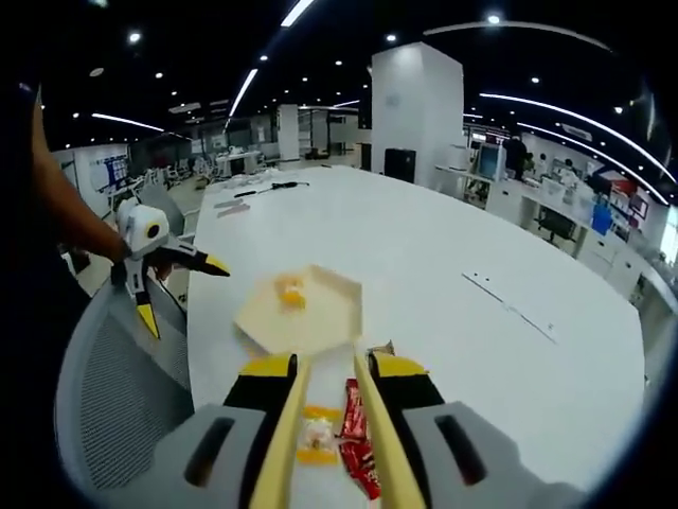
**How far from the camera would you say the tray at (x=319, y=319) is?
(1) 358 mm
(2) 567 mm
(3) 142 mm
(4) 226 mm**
1

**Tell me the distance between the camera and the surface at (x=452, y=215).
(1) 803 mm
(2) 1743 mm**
1

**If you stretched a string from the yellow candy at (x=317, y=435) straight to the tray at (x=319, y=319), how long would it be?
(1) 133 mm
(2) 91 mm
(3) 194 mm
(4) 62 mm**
3

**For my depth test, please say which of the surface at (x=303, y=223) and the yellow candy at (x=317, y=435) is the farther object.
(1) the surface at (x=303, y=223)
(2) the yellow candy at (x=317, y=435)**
1

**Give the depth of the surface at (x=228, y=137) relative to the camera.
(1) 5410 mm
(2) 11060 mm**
1

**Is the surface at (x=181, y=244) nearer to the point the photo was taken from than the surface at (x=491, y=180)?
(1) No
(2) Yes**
2

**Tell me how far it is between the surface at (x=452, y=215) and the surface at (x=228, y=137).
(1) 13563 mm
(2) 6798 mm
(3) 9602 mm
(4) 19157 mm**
2

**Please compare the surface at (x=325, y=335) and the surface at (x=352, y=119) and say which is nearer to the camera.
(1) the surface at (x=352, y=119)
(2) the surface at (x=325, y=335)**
2

